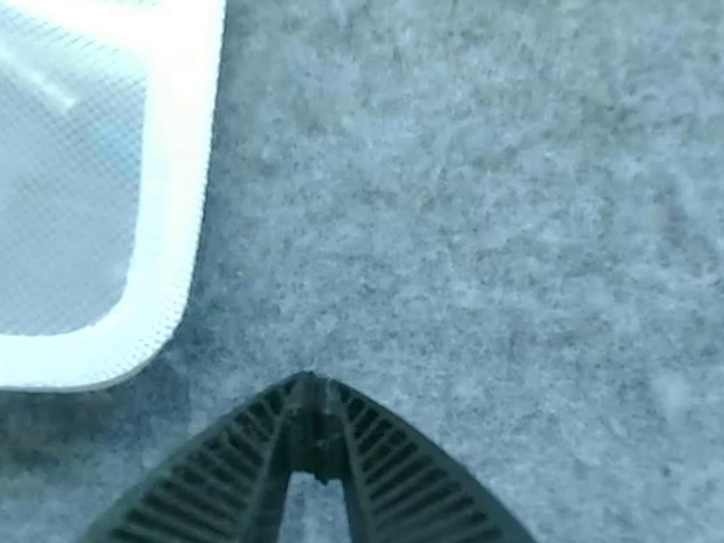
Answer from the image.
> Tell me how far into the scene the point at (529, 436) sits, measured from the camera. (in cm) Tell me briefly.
Close to 13.1 cm.
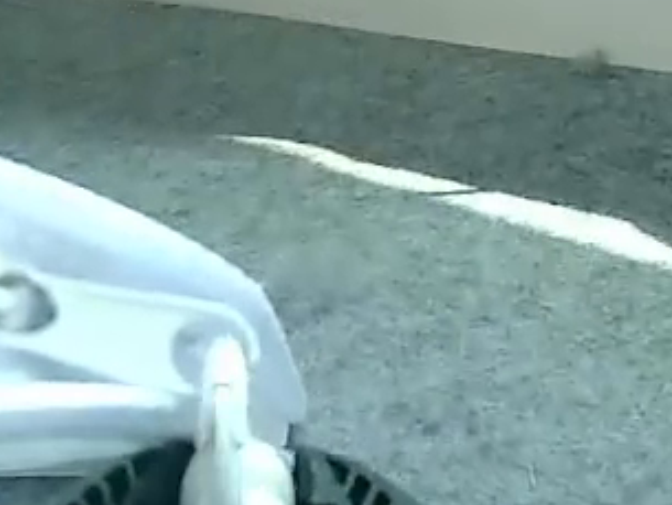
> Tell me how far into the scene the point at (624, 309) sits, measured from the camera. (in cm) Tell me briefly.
Close to 31.5 cm.
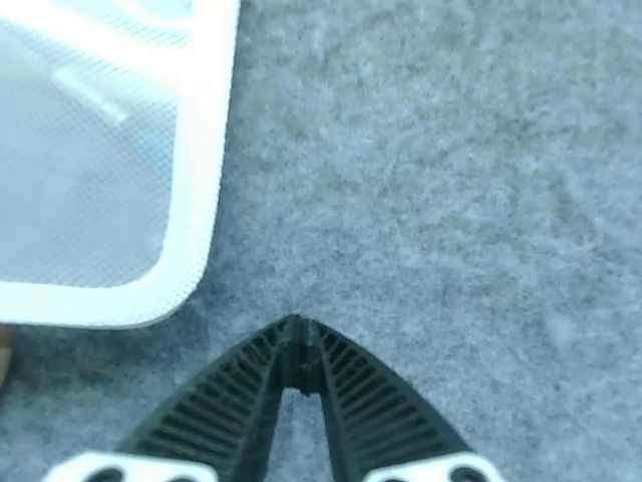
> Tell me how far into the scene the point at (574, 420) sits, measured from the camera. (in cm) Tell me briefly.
Close to 12.7 cm.
